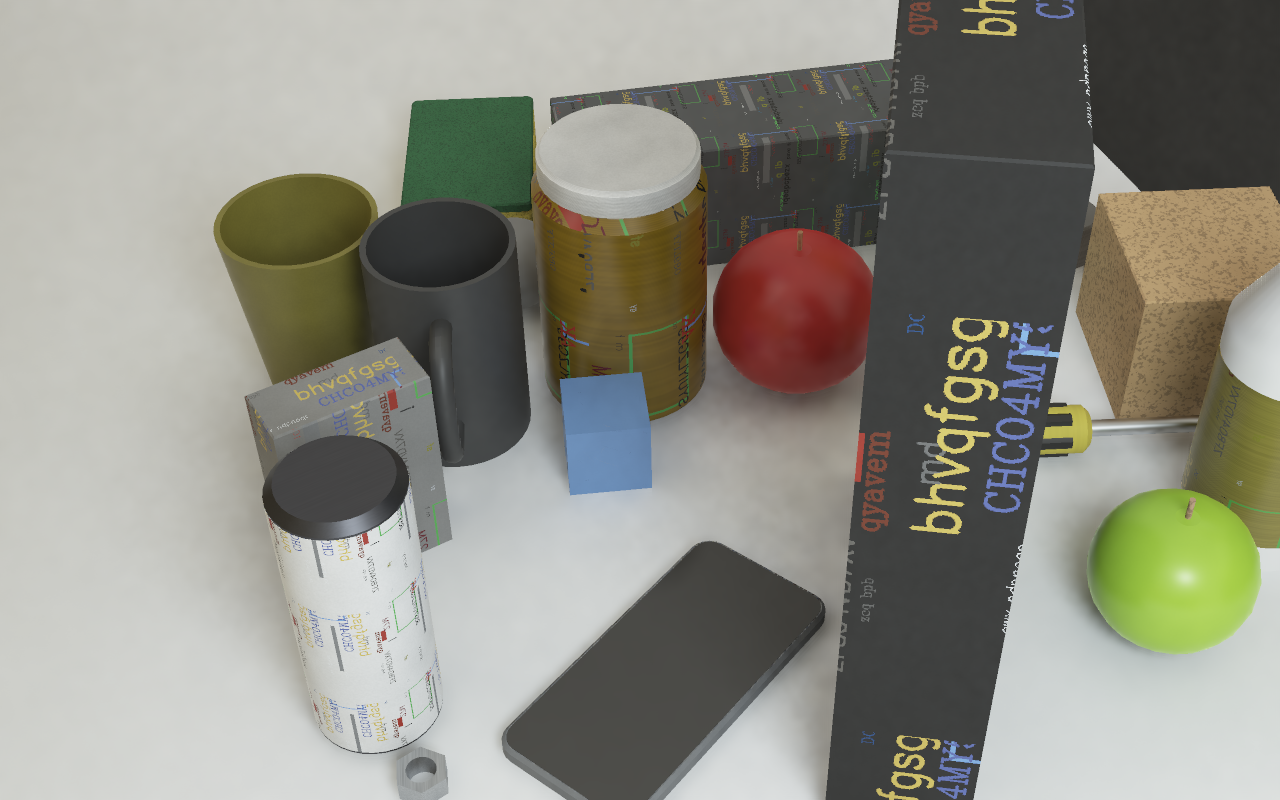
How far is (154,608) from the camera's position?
74.0 centimetres

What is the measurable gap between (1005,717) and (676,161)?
0.277 metres

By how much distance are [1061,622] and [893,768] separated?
0.137 m

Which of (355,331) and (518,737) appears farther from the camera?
(355,331)

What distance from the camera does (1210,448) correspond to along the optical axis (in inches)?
28.44

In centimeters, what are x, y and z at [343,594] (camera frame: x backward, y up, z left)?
(-61.0, -7.1, 10.8)

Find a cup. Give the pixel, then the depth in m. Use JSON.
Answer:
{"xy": [301, 297], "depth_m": 0.776}

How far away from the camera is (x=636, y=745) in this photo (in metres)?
0.670

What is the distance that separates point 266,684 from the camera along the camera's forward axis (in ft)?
2.321

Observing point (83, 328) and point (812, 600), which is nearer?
point (812, 600)

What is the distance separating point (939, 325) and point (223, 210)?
0.428 meters

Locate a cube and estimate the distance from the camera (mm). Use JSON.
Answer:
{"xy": [606, 433], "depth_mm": 763}

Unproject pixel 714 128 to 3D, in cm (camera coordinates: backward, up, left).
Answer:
(-88.0, 14.2, -3.9)

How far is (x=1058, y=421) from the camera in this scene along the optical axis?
783 millimetres

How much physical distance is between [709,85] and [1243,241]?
29.0cm

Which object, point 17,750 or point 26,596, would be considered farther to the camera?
point 26,596

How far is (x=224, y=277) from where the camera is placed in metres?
0.916

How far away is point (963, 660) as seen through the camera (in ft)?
1.899

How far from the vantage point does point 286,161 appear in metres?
0.999
